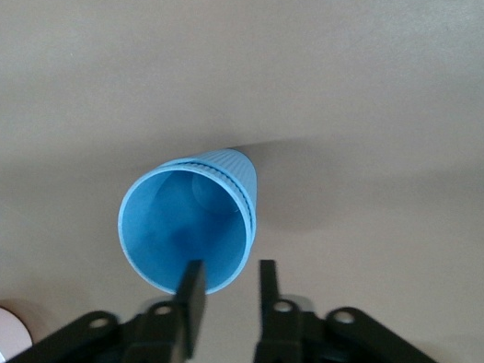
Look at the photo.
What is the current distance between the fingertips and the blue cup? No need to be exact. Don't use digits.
six inches
